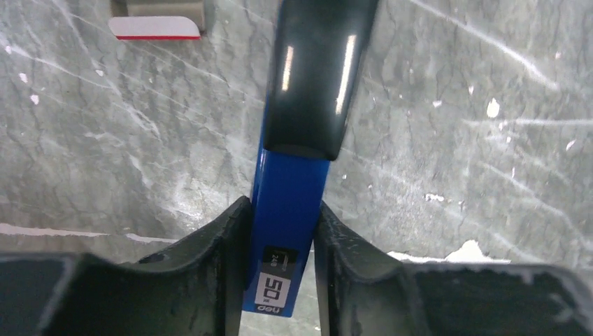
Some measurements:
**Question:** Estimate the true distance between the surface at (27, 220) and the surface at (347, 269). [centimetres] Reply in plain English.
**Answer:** ~18.0 cm

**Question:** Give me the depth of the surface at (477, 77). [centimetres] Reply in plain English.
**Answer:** 14.7 cm.

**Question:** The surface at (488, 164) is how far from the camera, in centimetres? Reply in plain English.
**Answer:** Somewhere near 15.6 cm.

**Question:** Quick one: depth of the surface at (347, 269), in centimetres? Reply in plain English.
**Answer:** Maybe 6.7 cm.

